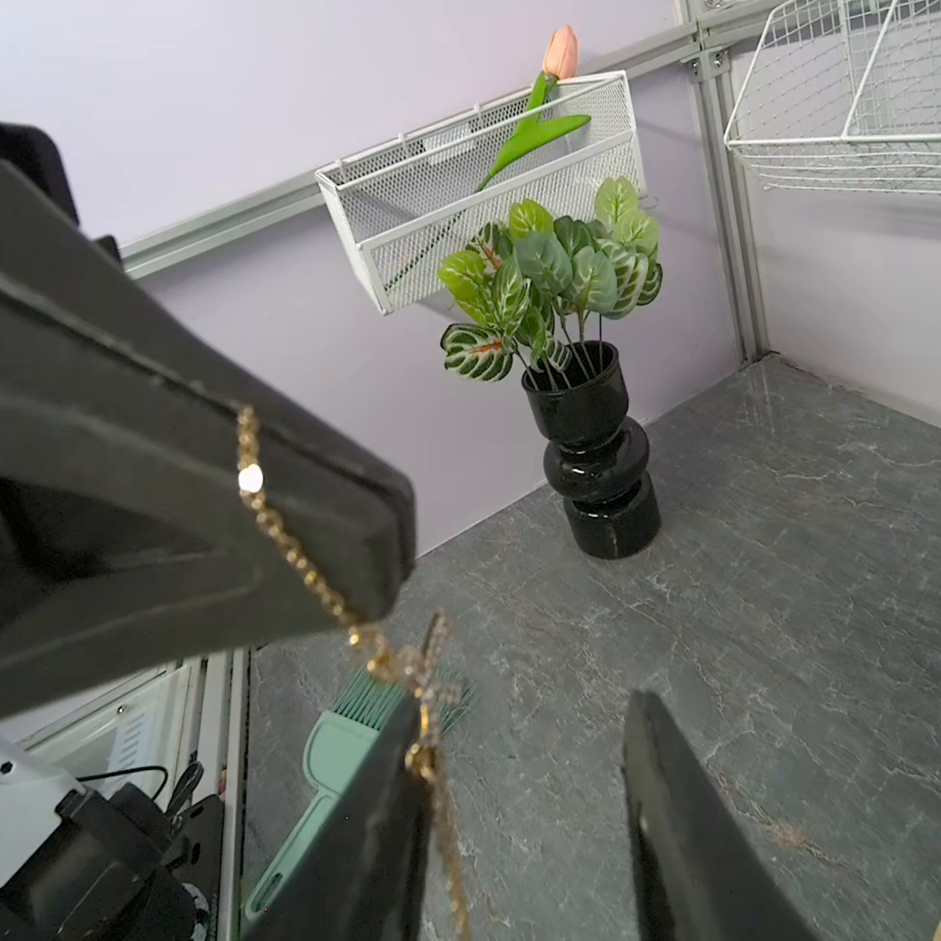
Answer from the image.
the potted plant left/right from fingers	1.9 cm to the right
forward fingertip travel left to the potted plant	42.0 cm
